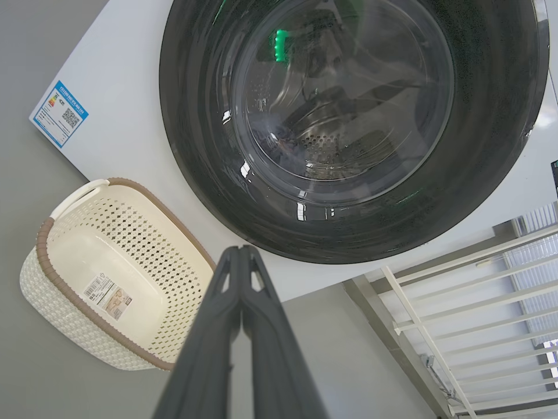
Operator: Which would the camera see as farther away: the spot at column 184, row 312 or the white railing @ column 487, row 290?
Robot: The white railing @ column 487, row 290
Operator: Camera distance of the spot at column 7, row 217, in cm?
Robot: Approximately 38 centimetres
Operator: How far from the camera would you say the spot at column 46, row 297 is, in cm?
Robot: Approximately 31 centimetres
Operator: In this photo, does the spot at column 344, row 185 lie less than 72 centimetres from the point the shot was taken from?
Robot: Yes
